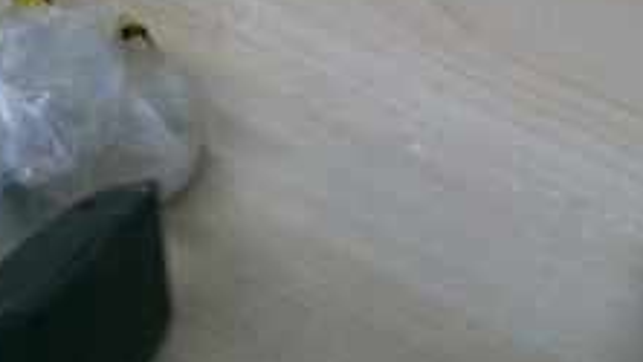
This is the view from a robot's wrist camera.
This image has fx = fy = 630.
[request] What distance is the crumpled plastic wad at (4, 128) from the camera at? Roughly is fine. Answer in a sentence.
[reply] In camera coordinates, the crumpled plastic wad at (4, 128) has a depth of 3 inches.
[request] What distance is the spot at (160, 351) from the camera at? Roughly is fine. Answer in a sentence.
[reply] In camera coordinates, the spot at (160, 351) has a depth of 4 inches.
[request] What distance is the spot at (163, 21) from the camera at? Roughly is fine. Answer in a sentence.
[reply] In camera coordinates, the spot at (163, 21) has a depth of 5 inches.
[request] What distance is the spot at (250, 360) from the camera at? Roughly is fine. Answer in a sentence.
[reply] In camera coordinates, the spot at (250, 360) has a depth of 4 inches.
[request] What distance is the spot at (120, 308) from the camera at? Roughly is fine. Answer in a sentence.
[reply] In camera coordinates, the spot at (120, 308) has a depth of 3 inches.
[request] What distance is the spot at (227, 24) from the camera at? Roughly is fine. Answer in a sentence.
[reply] In camera coordinates, the spot at (227, 24) has a depth of 5 inches.
